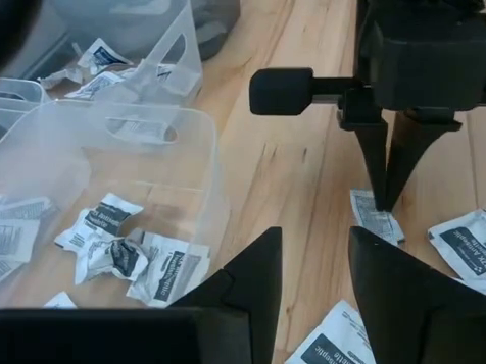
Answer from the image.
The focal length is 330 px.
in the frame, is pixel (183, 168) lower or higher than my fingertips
In the frame, pixel (183, 168) appears higher than the fingertips.
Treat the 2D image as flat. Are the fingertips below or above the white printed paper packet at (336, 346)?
The fingertips appear above the white printed paper packet at (336, 346) in the 2D image.
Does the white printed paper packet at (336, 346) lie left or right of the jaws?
From what I can see, right.
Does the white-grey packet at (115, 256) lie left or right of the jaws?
From what I can see, left.
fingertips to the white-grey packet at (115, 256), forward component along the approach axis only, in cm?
I'd say 10.5 centimetres.
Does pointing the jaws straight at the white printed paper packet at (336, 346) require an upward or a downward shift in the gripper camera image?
It's down.
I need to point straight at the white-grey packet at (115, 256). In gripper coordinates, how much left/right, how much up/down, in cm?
Aligning the claw with the white-grey packet at (115, 256) in the gripper's frame takes 13.1 centimetres left and 7.0 centimetres down.
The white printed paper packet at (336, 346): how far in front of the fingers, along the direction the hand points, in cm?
The white printed paper packet at (336, 346) is 5.7 centimetres ahead.
